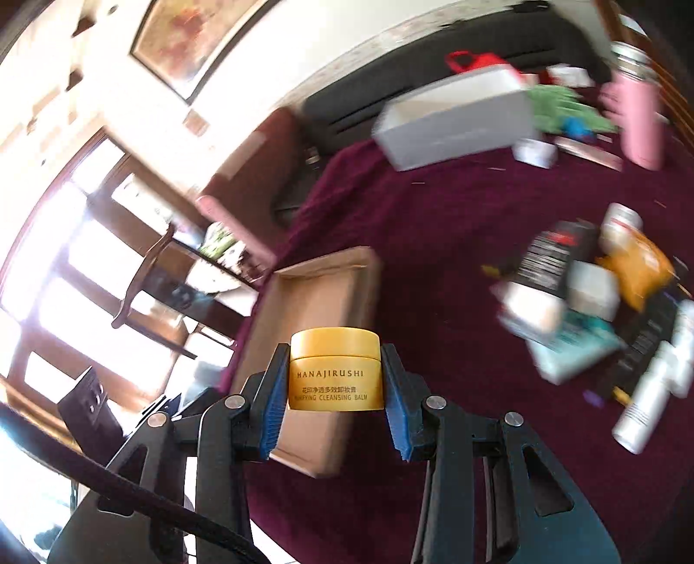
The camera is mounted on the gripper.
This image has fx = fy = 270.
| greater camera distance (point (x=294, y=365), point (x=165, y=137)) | point (x=165, y=137) |
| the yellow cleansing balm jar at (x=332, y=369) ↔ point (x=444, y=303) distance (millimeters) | 235 |
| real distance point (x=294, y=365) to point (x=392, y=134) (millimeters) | 444 |
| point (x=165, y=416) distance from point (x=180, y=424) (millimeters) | 6 |
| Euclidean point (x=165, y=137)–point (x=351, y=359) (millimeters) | 3017 |
